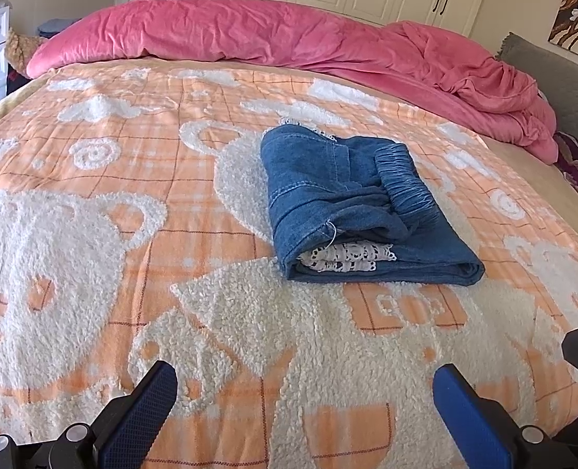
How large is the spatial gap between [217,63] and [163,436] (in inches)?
32.65

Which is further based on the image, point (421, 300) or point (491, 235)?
point (491, 235)

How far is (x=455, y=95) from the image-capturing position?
31.34 inches

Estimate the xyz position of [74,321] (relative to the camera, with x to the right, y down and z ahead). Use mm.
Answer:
(-135, 49, 161)

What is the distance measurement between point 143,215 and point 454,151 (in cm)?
53.6

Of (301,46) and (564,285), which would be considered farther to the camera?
(301,46)

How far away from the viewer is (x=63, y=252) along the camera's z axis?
0.193 meters

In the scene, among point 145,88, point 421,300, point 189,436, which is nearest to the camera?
point 189,436

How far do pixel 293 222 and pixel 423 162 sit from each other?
1.087 ft

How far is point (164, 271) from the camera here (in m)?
0.203

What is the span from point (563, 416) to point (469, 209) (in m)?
0.284

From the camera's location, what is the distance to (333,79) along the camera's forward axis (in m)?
0.774

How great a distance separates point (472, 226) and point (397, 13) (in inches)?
107.98

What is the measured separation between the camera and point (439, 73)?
2.625ft

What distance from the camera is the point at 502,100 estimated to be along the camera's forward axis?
2.513 ft

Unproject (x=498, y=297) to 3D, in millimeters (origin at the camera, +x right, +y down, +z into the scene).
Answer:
(200, 54, 253)

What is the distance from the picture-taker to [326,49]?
77.8 cm

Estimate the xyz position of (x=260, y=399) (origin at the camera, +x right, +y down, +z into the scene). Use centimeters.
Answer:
(-1.7, 9.0, 15.9)

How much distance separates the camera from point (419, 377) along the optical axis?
18.0cm

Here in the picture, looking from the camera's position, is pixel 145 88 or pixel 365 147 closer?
pixel 365 147

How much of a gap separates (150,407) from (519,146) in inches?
51.00

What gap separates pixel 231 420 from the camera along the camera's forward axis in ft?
0.489

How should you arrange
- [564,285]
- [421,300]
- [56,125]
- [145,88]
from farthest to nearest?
[145,88] → [56,125] → [564,285] → [421,300]
